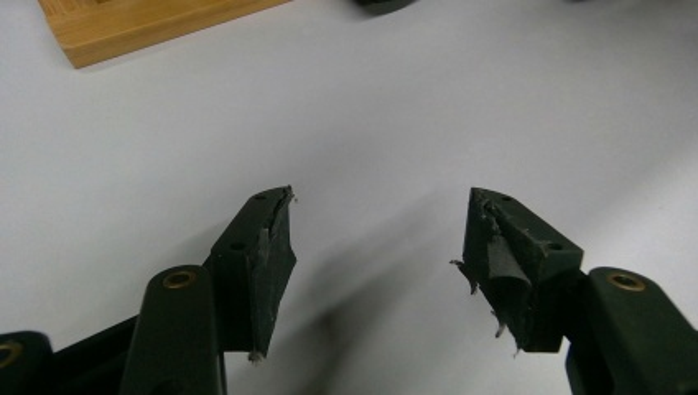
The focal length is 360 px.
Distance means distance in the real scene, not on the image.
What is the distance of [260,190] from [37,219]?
7.4 cm

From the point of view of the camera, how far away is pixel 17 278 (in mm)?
112

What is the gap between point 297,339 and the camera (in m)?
0.117

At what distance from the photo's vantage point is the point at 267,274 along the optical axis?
0.264 feet

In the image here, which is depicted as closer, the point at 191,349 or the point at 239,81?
the point at 191,349

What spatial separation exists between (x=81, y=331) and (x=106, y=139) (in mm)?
70

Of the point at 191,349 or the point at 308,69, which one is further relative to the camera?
the point at 308,69

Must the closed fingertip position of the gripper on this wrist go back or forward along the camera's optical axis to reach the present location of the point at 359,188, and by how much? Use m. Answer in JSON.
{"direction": "forward", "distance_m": 0.029}

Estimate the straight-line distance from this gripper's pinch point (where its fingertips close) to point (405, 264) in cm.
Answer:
2.8

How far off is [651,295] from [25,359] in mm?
103

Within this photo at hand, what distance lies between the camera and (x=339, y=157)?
14.7cm

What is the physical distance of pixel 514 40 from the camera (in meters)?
0.194

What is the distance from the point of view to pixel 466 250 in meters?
0.104

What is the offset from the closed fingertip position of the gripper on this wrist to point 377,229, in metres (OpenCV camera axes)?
(0.001, 0.005, 0.023)

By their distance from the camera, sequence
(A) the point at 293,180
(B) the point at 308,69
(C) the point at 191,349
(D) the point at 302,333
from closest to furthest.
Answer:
(C) the point at 191,349, (D) the point at 302,333, (A) the point at 293,180, (B) the point at 308,69

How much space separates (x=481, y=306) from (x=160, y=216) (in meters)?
0.120

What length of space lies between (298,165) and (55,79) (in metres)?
0.104

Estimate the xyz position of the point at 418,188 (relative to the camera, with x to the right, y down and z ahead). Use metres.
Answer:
(0.029, -0.004, 0.147)

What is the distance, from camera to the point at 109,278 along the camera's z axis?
0.115 metres

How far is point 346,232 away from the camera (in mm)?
134

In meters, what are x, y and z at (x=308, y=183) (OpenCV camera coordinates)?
(-0.016, -0.006, 0.140)

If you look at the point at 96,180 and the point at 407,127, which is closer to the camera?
the point at 96,180

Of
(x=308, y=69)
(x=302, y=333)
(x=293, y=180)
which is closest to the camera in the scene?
(x=302, y=333)

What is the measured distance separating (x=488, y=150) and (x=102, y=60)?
170mm

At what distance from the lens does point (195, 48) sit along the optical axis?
0.159 metres

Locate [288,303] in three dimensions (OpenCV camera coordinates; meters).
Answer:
(-0.020, 0.036, 0.121)

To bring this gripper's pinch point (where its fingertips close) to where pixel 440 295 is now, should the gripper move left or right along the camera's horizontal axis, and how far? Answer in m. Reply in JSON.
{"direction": "right", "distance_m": 0.023}
